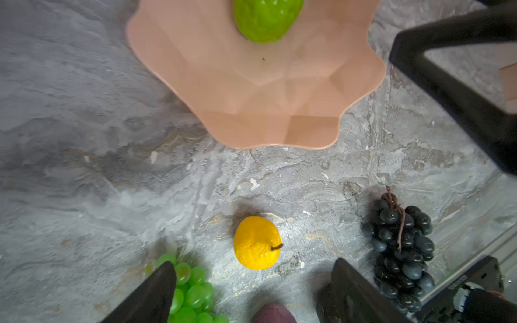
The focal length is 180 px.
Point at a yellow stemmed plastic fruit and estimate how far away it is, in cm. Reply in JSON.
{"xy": [257, 242], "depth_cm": 17.8}
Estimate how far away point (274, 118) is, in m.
0.20
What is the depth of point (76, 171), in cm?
18.3
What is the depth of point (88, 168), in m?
0.19
